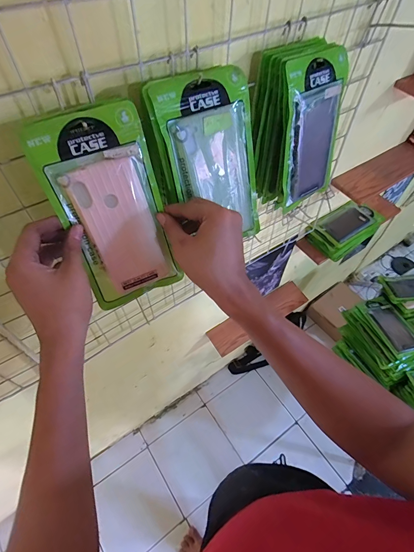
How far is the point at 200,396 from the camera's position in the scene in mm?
1435

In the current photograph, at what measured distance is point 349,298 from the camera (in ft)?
5.257

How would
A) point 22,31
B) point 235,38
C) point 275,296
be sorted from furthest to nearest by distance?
point 275,296, point 235,38, point 22,31

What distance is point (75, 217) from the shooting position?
1.076 ft

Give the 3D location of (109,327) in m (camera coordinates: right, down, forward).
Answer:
(-0.208, 0.110, 0.659)

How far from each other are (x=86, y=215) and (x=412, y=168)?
38.53 inches

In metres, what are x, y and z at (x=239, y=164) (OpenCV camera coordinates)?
(0.040, -0.139, 0.387)

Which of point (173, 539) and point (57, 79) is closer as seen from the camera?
point (57, 79)

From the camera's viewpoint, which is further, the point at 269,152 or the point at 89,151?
the point at 269,152

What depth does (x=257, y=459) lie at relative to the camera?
1.298 m

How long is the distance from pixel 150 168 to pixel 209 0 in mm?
189

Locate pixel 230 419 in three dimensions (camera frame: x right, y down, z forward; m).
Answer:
(0.107, 0.640, 1.381)

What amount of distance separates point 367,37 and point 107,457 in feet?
4.967

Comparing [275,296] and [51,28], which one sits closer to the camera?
[51,28]

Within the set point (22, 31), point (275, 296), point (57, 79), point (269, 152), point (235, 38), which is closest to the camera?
point (22, 31)

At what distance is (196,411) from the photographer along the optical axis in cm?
139.2

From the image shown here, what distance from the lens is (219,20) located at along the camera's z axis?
35.3cm

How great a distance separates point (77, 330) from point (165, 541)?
48.78 inches

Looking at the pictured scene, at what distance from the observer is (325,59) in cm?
39.9

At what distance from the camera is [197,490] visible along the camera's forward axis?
121.4 cm

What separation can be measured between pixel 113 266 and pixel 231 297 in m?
0.145

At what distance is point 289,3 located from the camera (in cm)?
38.8

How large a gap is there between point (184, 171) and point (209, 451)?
1.271 metres
